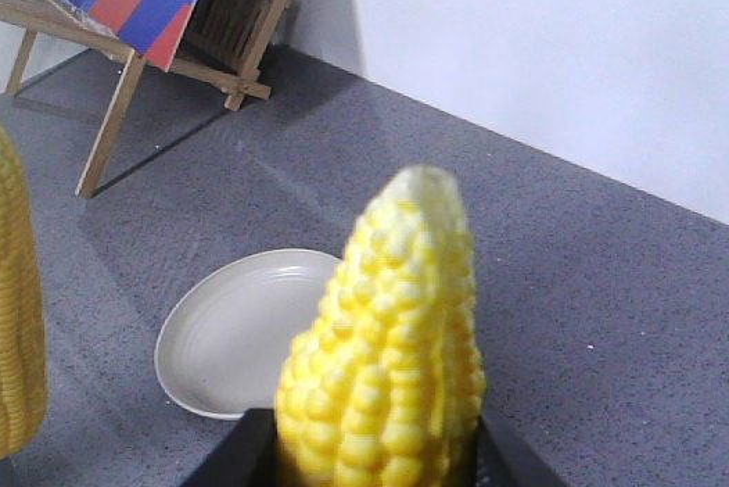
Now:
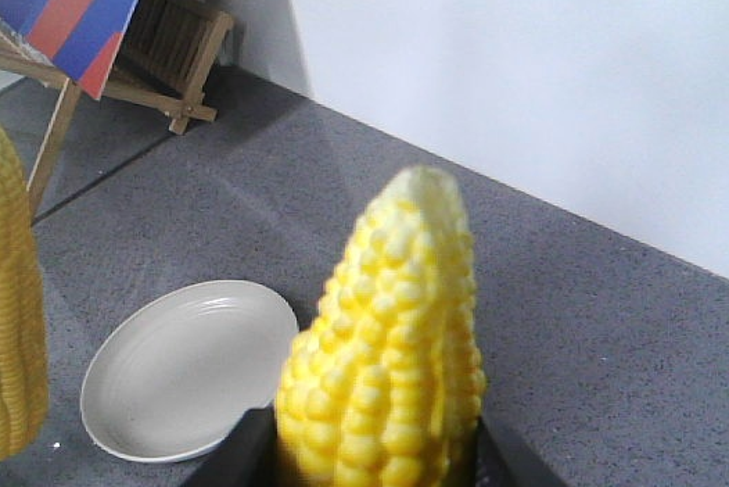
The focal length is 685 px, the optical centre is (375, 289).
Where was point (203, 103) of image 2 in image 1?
[258, 80]
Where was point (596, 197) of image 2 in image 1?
[664, 172]
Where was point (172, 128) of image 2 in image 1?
[228, 104]
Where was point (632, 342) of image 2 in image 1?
[704, 313]
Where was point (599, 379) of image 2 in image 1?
[671, 348]
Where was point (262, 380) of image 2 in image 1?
hidden
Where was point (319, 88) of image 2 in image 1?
[373, 66]
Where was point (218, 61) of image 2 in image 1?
[271, 40]
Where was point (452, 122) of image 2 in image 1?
[515, 98]
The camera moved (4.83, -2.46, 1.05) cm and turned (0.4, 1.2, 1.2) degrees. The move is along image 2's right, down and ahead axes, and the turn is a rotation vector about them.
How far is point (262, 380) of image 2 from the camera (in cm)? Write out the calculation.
In image 1: hidden, so can't triangulate
Estimated depth ≈ 60.8 cm
